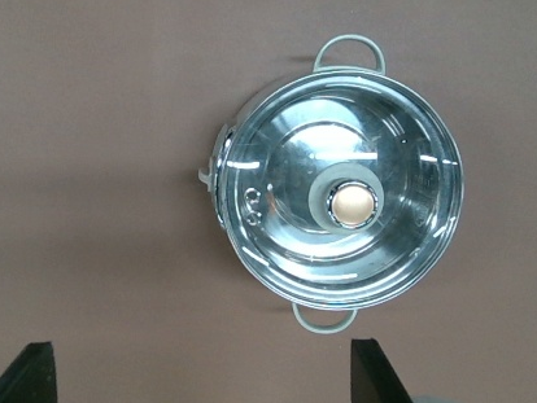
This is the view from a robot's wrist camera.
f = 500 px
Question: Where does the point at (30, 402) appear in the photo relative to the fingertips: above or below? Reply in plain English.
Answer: In the photo, the point at (30, 402) is below the fingertips.

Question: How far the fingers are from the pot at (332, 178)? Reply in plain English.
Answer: It measures 31.8 cm.

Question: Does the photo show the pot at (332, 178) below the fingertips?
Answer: No.

